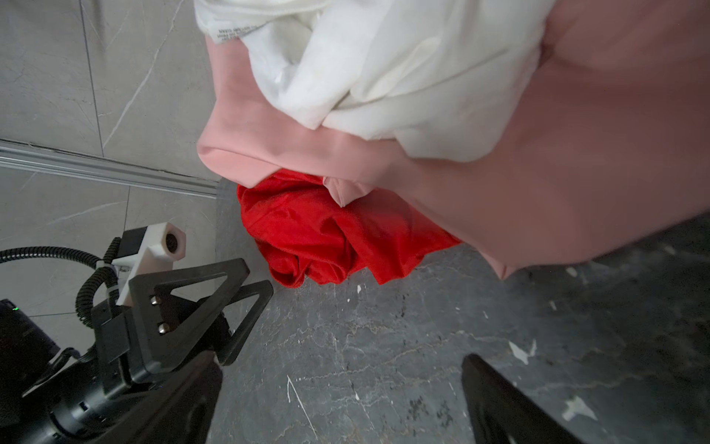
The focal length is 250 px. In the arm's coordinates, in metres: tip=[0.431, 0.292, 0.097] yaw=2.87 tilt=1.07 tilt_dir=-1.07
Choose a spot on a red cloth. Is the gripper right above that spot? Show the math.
Red cloth: pixel (334, 238)
Spot straight below the gripper: (450, 334)
Gap right in the image ~ -0.067 m
Gap up in the image ~ 0.059 m
Image right, in the arm's axes = (cos(yaw), sin(yaw)) = (cos(2.87), sin(2.87)) = (-0.963, 0.268)
Image up, in the arm's axes = (-sin(yaw), cos(yaw)) = (-0.268, -0.963)
Move = gap right * image right + gap up * image up = -0.067 * (-0.963, 0.268) + 0.059 * (-0.268, -0.963) = (0.049, -0.075) m
New position = tip + move = (0.431, 0.292) + (0.049, -0.075) = (0.480, 0.217) m
Distance to move = sqrt(0.049**2 + (-0.075)**2) = 0.090 m
Lined up (within 0.02 m)? 0.090 >= 0.02, so no
